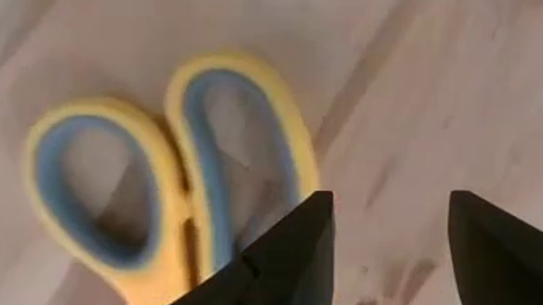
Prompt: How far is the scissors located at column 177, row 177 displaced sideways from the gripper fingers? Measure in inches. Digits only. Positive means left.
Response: 2.2

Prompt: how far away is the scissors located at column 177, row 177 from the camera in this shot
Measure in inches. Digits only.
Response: 5.2

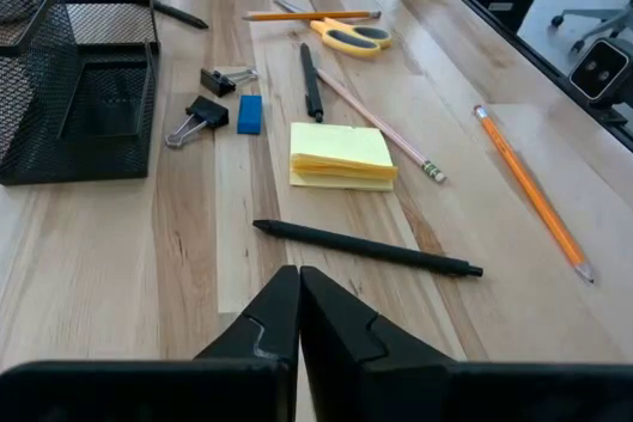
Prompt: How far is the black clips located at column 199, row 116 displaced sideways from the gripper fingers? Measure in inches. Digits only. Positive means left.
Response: 2.8

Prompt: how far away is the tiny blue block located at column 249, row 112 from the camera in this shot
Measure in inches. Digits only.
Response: 13.2

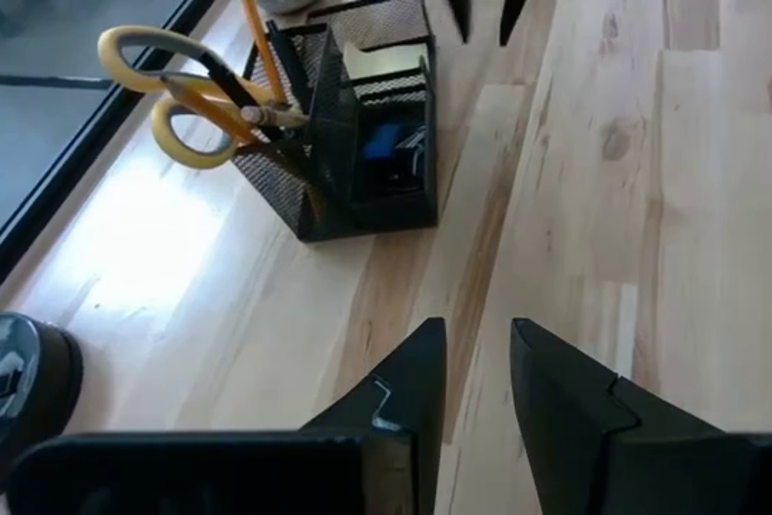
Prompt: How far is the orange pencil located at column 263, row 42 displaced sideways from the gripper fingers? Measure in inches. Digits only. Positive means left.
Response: 4.9

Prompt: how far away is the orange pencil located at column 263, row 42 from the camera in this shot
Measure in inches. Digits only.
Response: 11.3

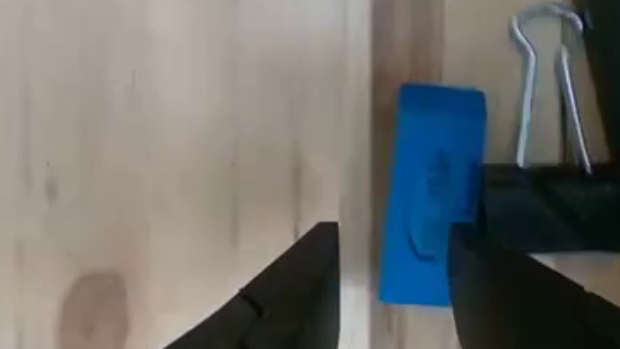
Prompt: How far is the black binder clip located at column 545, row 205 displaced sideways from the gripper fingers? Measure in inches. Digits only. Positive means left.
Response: -1.3

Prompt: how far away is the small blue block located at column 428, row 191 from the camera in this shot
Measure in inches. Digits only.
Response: 4.8

